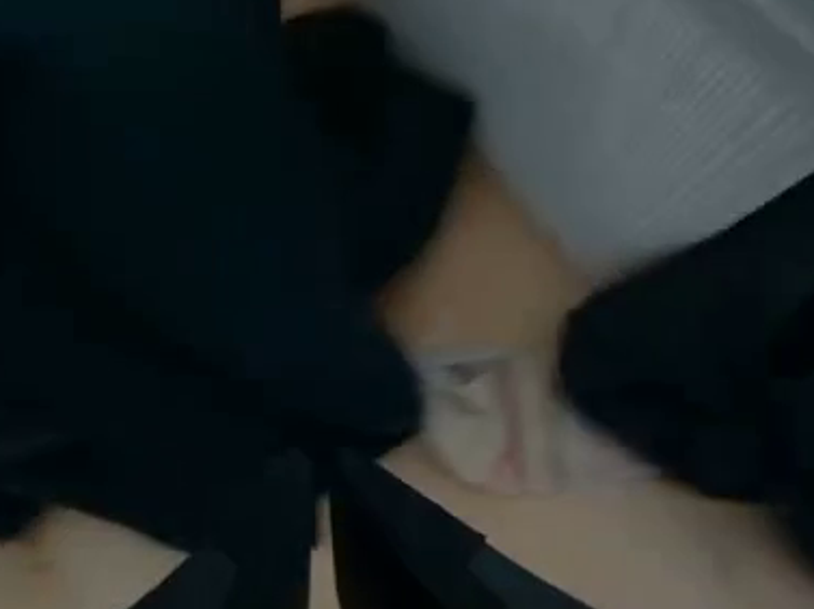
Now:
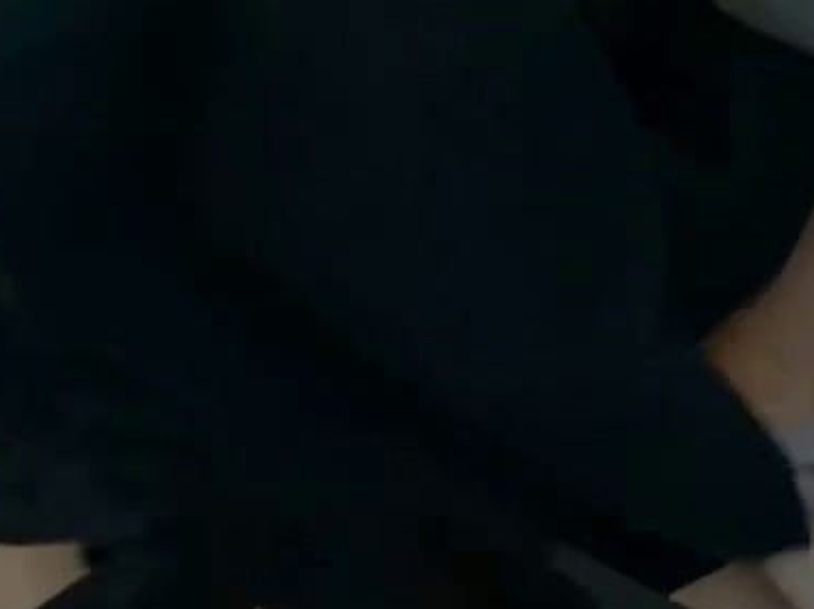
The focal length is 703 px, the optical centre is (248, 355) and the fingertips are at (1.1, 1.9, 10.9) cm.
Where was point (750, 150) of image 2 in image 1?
[398, 160]
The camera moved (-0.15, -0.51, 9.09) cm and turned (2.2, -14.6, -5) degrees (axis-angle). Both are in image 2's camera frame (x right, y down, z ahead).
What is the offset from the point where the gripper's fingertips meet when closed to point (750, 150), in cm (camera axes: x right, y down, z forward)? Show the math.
Same point in image 1: (398, 160)
Lens distortion: small
With the camera's turn undone = (398, 160) rotated by (-2.2, 14.6, 5) degrees = (615, 195)
Parallax in x = 615 - 750 = -135 px
Pixels from centre = 615 - 248 = 367 px
Depth = (focal length * move right - pixels from centre * move ahead) / parallax = (703 * (-0.15) - 367 * 9.09) / (-135) = (-105.45 - 3336.03) / (-135) = -3441.48 / (-135) = 25.5 cm
Right of the camera: about 18.4 cm
Down from the camera: about -7.6 cm
From the fingertips = (right, down, depth) - fingertips = (18.4, -7.6, 25.5) - (1.1, 1.9, 10.9) = (17.3, -9.5, 14.6) cm
Between the fingers? no
